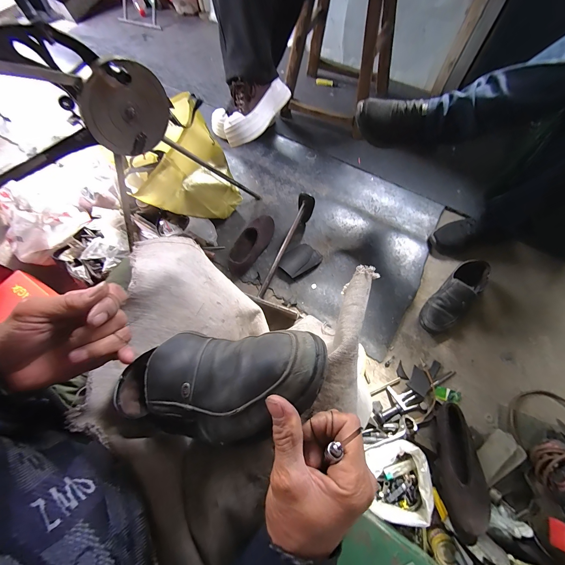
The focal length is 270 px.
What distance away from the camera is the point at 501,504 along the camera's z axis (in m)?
0.564

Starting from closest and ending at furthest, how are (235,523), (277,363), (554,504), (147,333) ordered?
(277,363)
(235,523)
(147,333)
(554,504)

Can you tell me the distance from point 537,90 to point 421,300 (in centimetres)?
50.9

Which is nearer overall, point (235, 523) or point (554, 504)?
point (235, 523)

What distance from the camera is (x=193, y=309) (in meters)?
0.405

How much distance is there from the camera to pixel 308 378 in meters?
0.214

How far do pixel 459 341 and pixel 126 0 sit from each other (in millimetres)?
1984

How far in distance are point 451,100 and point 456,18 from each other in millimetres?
632

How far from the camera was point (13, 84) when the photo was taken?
2.756 ft

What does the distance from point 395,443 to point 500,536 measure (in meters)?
0.234

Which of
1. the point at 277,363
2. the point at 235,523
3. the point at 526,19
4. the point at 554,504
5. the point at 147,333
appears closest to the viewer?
the point at 277,363

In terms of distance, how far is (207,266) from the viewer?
1.464 ft

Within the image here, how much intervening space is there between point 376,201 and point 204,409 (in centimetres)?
87.5

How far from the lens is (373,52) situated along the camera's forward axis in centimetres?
82.5

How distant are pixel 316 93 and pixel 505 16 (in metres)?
0.630

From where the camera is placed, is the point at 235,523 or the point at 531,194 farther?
the point at 531,194

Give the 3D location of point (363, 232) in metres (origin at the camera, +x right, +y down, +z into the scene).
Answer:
(0.264, -0.163, 0.876)

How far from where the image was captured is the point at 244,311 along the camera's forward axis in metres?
0.479

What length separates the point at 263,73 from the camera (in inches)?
27.74

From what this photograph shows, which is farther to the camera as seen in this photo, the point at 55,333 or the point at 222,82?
the point at 222,82

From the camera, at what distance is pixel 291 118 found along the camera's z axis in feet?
3.415

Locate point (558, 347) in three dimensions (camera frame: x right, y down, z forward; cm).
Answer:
(73.9, 17.3, 71.8)

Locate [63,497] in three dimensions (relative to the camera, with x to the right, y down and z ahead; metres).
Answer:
(-0.172, 0.170, 0.212)
